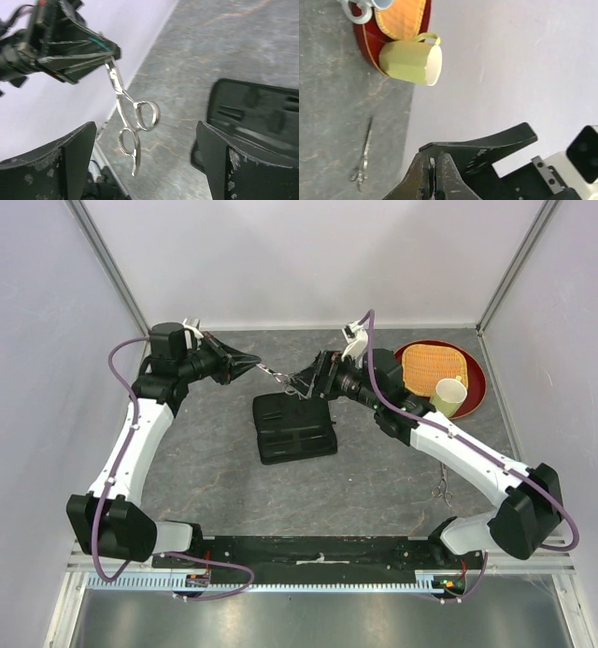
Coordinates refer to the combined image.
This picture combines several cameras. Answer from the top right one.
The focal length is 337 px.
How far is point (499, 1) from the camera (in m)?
0.841
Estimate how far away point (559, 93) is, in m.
0.809
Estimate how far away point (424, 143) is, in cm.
91.9
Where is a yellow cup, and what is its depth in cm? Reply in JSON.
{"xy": [411, 61], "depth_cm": 64.3}
